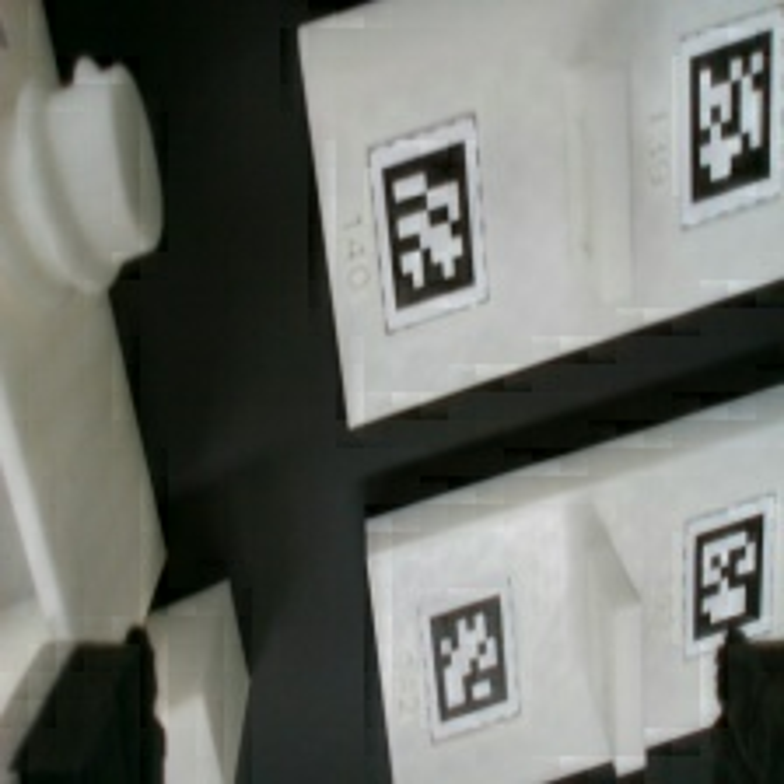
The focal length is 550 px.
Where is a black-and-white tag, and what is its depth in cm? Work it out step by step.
Pixel: (425, 187)
Opposite edges: (374, 228), (482, 222)
Size in the image = sqrt((482 - 374)**2 + (228 - 222)**2) = 108 px
True size ~ 2.6 cm
Depth = focal length * true size / size in the image = 550 * 2.6 / 108 = 13.2 cm
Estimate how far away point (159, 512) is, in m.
0.154
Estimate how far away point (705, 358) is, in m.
0.157
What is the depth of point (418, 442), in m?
0.156
